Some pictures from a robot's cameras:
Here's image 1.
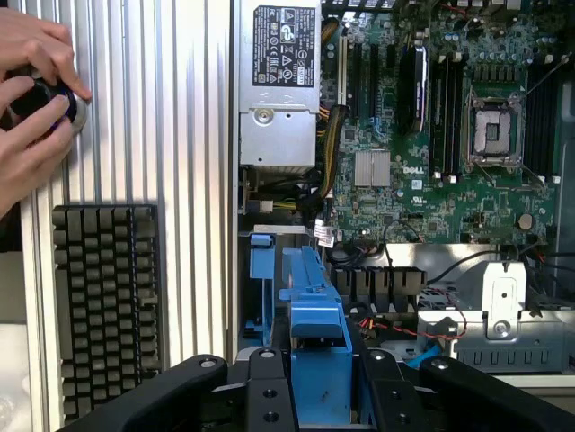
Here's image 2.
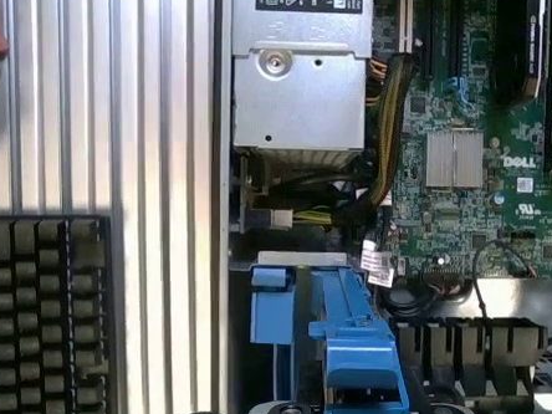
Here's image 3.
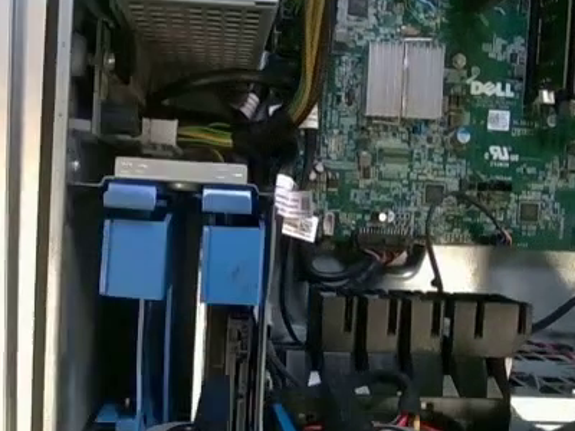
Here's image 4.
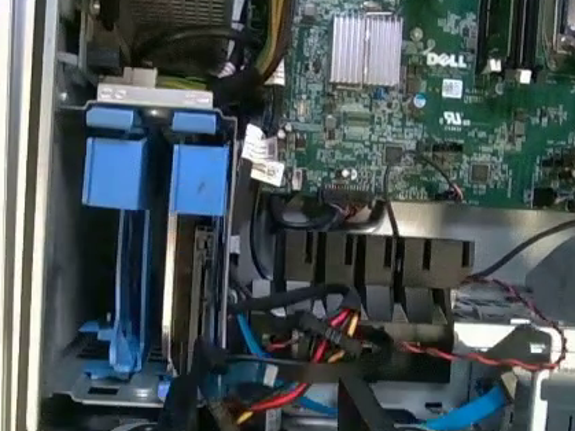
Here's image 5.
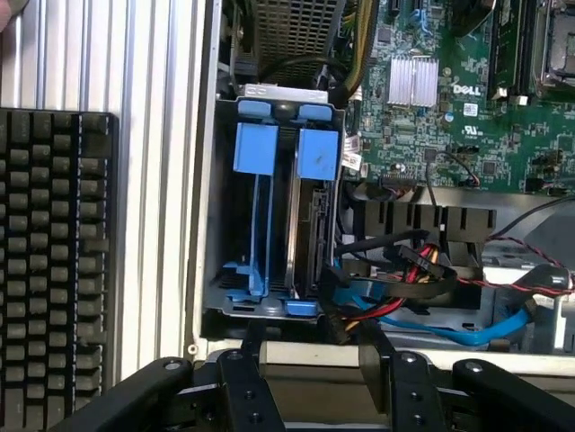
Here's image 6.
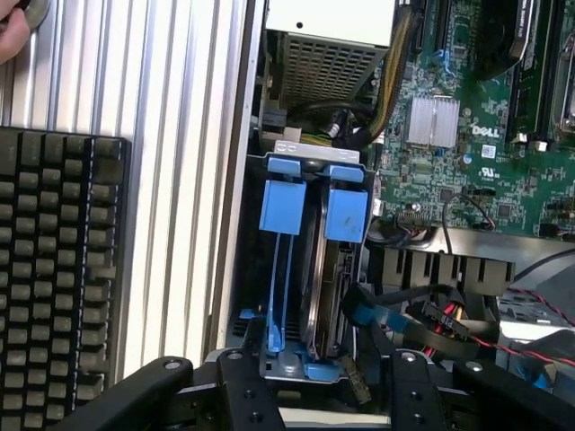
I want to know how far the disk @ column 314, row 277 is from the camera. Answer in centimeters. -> Around 19.4 centimetres.
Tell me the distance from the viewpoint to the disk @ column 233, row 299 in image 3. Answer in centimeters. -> Close to 19.1 centimetres.
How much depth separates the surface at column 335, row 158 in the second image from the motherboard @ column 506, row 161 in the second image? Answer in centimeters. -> Just about 10.4 centimetres.
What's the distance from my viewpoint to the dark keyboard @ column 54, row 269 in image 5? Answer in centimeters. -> 30.6 centimetres or so.
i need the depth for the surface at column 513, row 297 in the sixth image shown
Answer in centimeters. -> It's 31.9 centimetres away.
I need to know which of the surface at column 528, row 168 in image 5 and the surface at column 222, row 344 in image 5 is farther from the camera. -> The surface at column 528, row 168 in image 5, it's more distant.
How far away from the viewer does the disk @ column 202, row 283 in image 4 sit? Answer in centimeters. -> Roughly 21.4 centimetres from the viewpoint.
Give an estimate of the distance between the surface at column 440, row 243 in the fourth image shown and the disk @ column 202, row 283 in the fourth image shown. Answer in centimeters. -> Looks like 13.5 centimetres.
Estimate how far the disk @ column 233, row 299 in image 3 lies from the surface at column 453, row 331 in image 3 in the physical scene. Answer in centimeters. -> Around 12.5 centimetres, point to point.
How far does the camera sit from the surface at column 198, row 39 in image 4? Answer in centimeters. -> Maybe 26.4 centimetres.
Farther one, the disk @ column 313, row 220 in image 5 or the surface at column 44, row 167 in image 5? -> The surface at column 44, row 167 in image 5 is further away.
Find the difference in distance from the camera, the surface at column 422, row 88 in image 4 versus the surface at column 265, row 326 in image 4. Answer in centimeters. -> Close to 10.5 centimetres.
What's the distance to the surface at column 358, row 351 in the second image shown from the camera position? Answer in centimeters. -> Estimated at 12.1 centimetres.
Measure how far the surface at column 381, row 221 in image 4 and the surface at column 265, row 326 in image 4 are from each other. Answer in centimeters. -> It comes to 14.2 centimetres.
